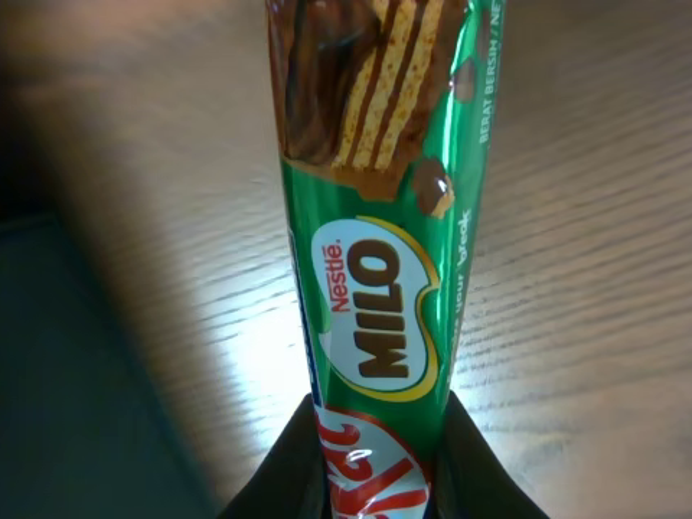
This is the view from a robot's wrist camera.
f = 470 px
point (392, 303) distance from lens (inches) = 2.4
closer one (point (374, 268), point (597, 463)) = point (374, 268)
distance point (671, 381) to point (104, 113) (inches) = 8.6
depth at point (104, 113) (inches) = 6.2
